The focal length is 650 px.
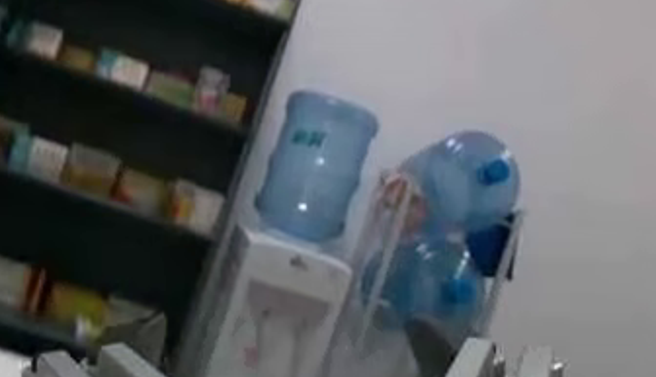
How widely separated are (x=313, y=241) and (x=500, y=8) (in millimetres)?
1006

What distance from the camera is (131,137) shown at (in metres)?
1.90

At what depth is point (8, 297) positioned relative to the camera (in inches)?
67.01

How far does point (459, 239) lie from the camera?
192.1cm

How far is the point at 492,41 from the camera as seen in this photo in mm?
2145

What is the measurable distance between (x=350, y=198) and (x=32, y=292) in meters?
0.93

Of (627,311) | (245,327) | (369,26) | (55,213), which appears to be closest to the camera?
(245,327)

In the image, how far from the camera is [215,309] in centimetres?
171.2

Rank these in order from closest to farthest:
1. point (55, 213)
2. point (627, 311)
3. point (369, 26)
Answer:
point (55, 213), point (369, 26), point (627, 311)

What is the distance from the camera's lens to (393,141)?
2.10 metres

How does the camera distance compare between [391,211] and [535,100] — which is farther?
[535,100]

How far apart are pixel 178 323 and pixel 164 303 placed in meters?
0.07

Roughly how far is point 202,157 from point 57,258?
0.52 meters

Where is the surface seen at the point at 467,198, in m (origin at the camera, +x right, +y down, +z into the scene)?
(0.358, 0.025, 1.731)

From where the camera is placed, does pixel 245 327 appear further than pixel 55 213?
No

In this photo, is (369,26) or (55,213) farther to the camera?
(369,26)

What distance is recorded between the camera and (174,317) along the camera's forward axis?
1.89 m

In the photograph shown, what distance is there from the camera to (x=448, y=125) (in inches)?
84.00

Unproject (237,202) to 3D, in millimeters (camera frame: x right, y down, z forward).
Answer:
(-280, 41, 1946)

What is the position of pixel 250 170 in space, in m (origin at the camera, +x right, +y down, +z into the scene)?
(-0.242, -0.054, 1.974)

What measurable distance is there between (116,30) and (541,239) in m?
1.53

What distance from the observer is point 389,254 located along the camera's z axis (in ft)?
5.95

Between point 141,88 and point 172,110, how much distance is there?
0.12 metres
